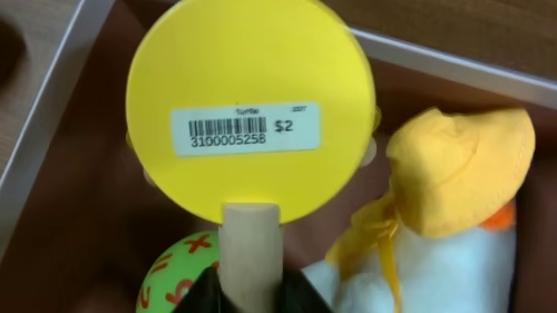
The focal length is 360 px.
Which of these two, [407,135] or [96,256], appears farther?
[96,256]

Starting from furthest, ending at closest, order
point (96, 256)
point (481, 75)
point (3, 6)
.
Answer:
point (3, 6), point (96, 256), point (481, 75)

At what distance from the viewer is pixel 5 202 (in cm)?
11.3

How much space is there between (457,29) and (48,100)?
21.2cm

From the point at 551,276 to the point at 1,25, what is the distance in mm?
319

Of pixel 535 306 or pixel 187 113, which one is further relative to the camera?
pixel 535 306

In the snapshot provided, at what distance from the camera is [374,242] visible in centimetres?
14.1

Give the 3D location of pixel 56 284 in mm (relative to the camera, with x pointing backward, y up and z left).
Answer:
(-156, -57, 100)

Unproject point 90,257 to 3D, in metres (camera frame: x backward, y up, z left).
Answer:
(-0.180, -0.052, 0.096)

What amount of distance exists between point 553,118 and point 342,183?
91mm

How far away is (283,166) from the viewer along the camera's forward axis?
0.241ft

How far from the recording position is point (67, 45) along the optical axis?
0.119 meters

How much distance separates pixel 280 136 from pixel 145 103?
2.7 centimetres

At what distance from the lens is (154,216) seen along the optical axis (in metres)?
0.199

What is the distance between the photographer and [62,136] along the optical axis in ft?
0.422

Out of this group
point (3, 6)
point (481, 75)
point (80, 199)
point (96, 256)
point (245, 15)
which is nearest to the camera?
point (245, 15)

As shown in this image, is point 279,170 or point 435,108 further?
point 435,108

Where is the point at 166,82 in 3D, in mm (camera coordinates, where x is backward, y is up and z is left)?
(-69, 14, 22)

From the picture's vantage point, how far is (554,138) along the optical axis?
0.438ft

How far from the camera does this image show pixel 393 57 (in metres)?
0.120

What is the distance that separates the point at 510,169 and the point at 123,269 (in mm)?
186

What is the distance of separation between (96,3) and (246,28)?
0.087m

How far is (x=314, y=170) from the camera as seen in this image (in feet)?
0.243
